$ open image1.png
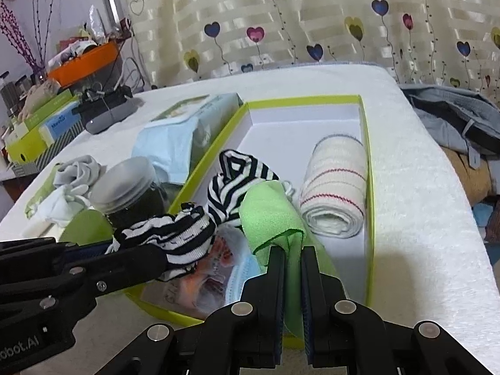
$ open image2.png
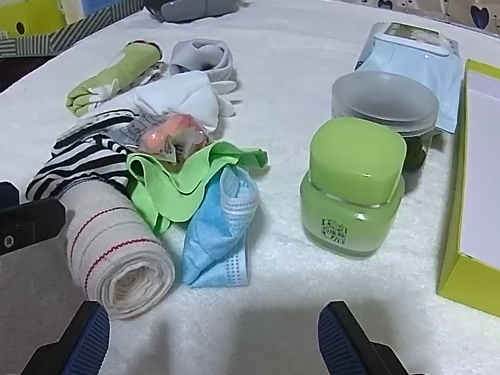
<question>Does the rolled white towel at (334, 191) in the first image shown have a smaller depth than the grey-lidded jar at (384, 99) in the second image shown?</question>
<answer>yes</answer>
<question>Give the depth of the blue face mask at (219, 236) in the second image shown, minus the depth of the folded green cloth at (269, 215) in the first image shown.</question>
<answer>50mm</answer>
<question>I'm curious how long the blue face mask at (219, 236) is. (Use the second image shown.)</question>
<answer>approx. 64mm</answer>
